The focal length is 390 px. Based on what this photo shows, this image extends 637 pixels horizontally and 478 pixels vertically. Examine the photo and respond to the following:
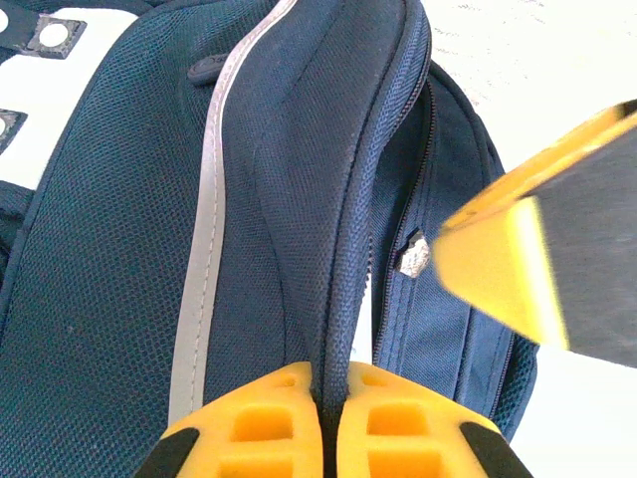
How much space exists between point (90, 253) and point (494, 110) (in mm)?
330

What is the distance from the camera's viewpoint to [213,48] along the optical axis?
16.2 centimetres

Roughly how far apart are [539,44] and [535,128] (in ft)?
0.29

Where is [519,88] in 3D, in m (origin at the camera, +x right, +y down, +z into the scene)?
(0.177, -0.136, 0.345)

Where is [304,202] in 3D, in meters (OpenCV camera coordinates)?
(-0.004, -0.009, 0.093)

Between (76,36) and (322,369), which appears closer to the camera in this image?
(322,369)

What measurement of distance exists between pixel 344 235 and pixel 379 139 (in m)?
0.02

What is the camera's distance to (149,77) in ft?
0.54

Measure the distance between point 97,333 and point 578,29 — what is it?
46.0 centimetres

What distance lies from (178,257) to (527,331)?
11.1 cm

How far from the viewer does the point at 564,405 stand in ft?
0.97

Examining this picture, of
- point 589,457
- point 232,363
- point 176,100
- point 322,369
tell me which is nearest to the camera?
point 322,369

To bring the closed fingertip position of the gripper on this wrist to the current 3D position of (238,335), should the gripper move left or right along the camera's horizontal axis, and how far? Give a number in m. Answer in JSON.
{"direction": "left", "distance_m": 0.029}

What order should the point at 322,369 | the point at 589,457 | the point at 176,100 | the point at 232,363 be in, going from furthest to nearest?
the point at 589,457, the point at 176,100, the point at 232,363, the point at 322,369

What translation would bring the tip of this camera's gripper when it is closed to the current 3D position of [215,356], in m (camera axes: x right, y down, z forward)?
(-0.037, 0.004, 0.034)

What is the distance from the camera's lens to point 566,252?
7.8cm

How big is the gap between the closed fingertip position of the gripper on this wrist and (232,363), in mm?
44

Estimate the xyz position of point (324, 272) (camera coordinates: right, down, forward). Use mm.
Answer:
(1, 7, 78)

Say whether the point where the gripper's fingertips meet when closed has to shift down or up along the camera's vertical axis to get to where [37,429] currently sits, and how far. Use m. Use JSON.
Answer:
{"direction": "down", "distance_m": 0.030}

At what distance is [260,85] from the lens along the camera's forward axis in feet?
0.43

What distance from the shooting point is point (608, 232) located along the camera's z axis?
0.07 meters

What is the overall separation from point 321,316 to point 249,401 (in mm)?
21

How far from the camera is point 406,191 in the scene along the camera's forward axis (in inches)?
6.78

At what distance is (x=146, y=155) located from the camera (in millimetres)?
149

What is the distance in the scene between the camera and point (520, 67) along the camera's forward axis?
0.35 meters

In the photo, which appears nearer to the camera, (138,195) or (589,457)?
(138,195)
